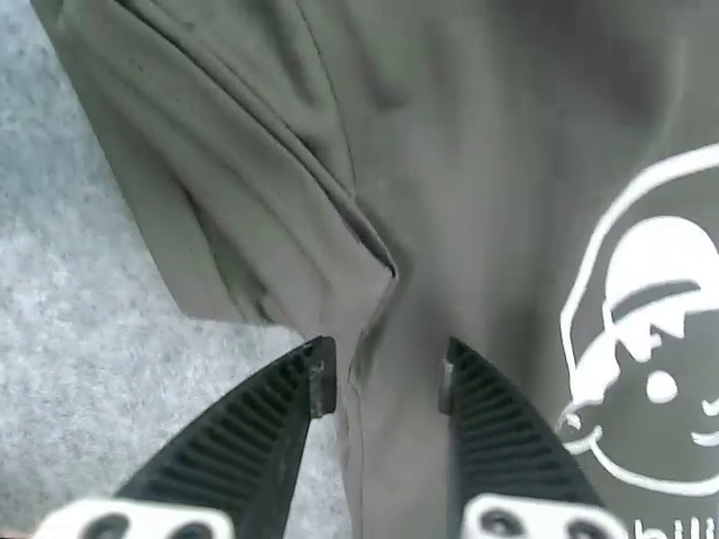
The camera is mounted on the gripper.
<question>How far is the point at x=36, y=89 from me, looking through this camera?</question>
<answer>15.1 centimetres.</answer>
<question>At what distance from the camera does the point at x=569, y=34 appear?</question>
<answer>14.4 centimetres.</answer>
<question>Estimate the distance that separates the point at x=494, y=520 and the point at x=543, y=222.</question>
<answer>11.2 centimetres.</answer>
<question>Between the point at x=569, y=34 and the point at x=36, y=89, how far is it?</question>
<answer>15.7 centimetres.</answer>
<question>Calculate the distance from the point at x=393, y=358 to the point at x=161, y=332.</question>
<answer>8.2 centimetres.</answer>
